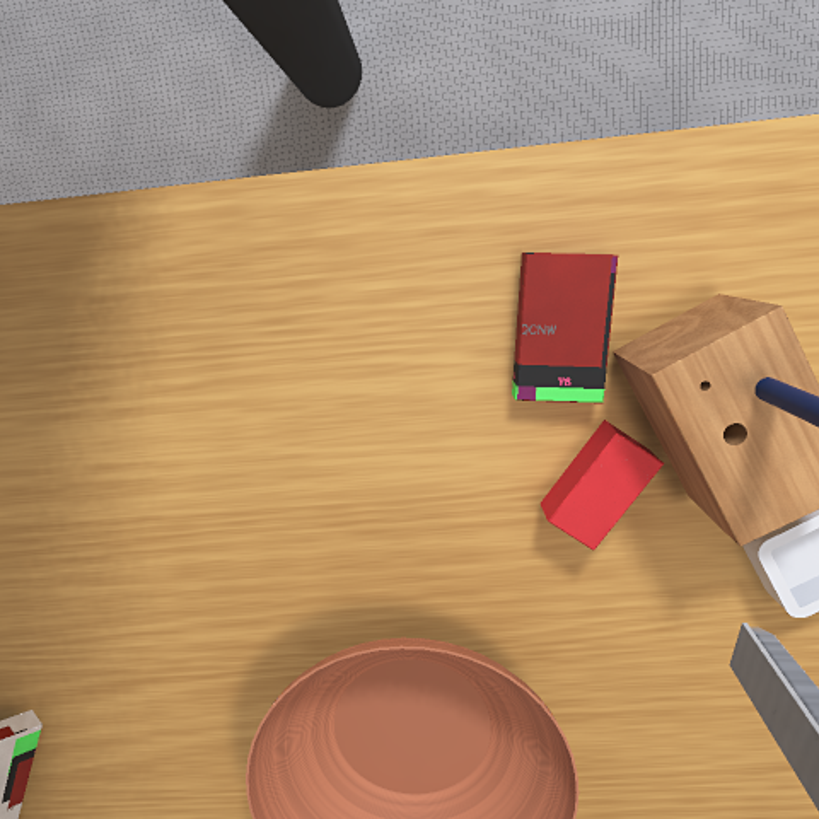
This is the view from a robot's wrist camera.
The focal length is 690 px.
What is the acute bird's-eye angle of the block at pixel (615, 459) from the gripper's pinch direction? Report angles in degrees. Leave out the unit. 60
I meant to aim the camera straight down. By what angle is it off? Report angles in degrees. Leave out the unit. 14
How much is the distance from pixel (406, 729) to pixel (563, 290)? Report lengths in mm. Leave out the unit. 285
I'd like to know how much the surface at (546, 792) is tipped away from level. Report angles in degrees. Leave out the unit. 54
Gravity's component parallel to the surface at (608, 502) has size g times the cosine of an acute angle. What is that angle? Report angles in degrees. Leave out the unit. 90
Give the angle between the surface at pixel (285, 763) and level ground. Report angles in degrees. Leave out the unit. 49
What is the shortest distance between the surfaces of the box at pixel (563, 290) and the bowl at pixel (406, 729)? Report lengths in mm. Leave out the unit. 135
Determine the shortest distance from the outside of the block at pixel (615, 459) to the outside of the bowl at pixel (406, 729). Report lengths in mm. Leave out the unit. 79
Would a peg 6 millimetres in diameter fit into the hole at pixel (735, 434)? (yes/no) yes
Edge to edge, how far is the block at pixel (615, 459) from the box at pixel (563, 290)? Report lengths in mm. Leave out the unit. 14
